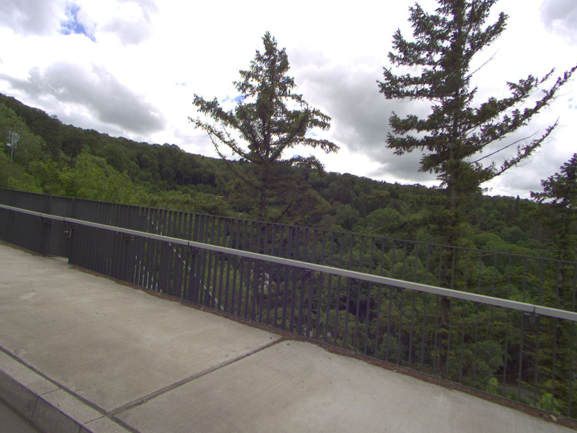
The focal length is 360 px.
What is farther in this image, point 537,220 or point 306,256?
point 537,220

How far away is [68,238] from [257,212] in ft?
33.1

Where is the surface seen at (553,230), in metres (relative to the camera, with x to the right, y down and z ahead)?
(6.87, 0.34, 9.52)

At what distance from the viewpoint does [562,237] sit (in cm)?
875

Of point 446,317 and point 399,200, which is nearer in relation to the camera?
point 446,317

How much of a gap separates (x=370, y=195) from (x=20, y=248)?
11205 mm

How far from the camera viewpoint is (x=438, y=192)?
1104cm

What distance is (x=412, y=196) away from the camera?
11477 mm

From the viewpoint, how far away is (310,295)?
1620cm

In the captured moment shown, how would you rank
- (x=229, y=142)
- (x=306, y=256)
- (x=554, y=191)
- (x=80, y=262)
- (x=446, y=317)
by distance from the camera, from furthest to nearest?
(x=229, y=142) > (x=446, y=317) > (x=554, y=191) > (x=80, y=262) > (x=306, y=256)

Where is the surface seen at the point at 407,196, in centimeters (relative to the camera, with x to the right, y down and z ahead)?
(405, -66, 1243)

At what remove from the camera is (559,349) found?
8.54 m

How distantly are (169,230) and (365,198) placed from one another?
9.91 meters

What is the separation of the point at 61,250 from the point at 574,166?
11580 mm

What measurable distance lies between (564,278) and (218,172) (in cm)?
1218

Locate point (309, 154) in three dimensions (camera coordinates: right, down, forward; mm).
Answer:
(930, -2625, 15922)

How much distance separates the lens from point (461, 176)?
10.2 metres

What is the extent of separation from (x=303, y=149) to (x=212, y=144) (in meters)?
3.51

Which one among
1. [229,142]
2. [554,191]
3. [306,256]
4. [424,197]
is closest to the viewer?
[306,256]

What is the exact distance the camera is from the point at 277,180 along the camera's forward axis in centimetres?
1493

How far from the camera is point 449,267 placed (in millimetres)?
10166

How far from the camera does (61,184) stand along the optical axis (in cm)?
1287

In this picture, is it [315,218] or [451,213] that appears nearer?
[451,213]
